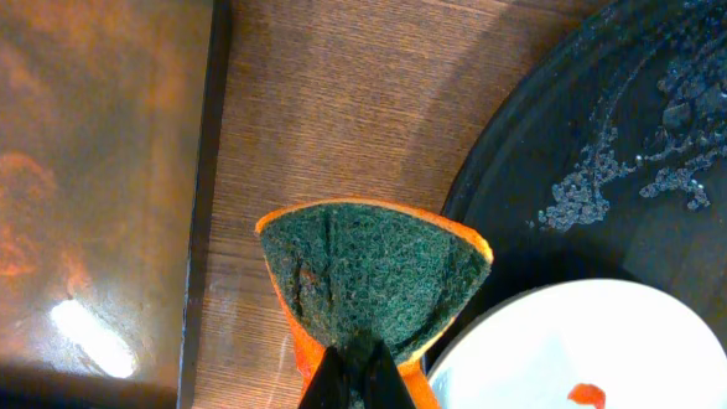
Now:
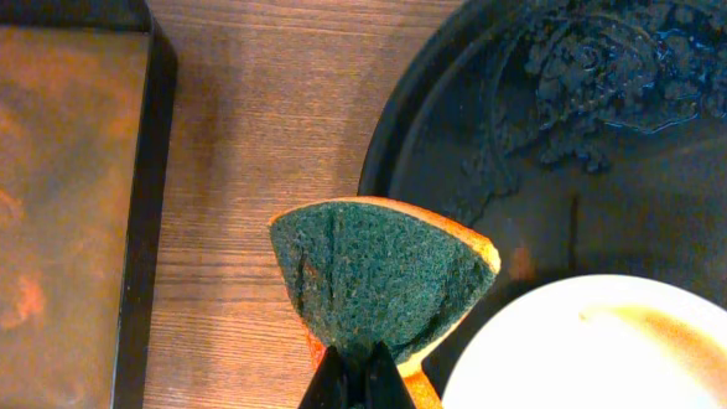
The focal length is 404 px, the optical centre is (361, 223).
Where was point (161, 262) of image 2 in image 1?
[212, 250]
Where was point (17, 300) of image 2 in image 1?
[61, 275]
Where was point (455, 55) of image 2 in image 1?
[579, 60]
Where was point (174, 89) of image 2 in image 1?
[227, 56]
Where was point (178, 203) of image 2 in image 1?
[231, 192]
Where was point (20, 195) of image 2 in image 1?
[50, 163]
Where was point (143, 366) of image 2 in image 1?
[196, 349]
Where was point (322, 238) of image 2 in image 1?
moved
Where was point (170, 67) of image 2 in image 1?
[224, 30]
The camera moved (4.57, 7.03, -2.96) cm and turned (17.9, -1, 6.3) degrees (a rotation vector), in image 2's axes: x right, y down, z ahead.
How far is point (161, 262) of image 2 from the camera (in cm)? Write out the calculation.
In image 1: (212, 250)
Lens distortion: small
Corrected for the turn = (212, 250) rotated by (-17.9, 1, -6.3) degrees = (220, 401)
Shift in y = 401 - 262 = 139 px
Pixels from centre = 401 - 223 = 178 px
Depth = (focal length × move down - pixels from centre × move ahead) / shift = (404 × 7.03 - 178 × (-2.96)) / 139 = (2840.12 - (-526.88)) / 139 = 3367 / 139 = 24.2 cm
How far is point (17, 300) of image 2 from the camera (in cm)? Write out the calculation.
In image 1: (61, 275)
Lens distortion: small
Corrected for the turn = (61, 275) rotated by (-17.9, 1, -6.3) degrees = (55, 449)
Shift in y = 449 - 300 = 149 px
Pixels from centre = 449 - 223 = 226 px
Depth = (focal length × move down - pixels from centre × move ahead) / shift = (404 × 7.03 - 226 × (-2.96)) / 149 = (2840.12 - (-668.96)) / 149 = 3509.08 / 149 = 23.6 cm
